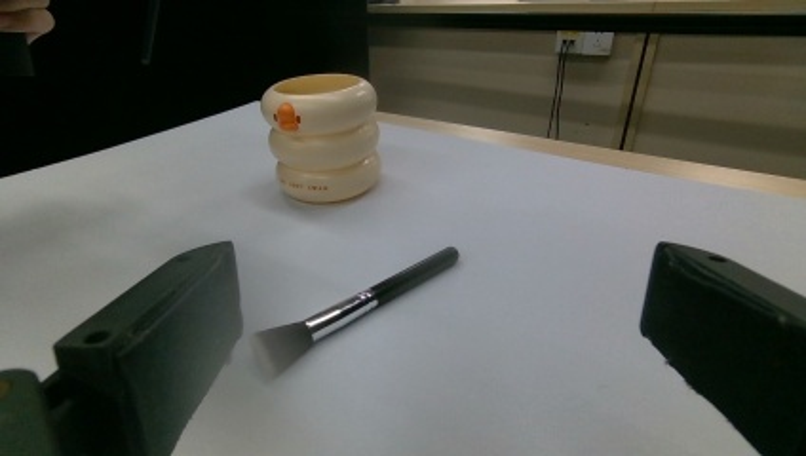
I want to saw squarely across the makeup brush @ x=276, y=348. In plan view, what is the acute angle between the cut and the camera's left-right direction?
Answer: ~56°.
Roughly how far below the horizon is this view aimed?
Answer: ~32°.
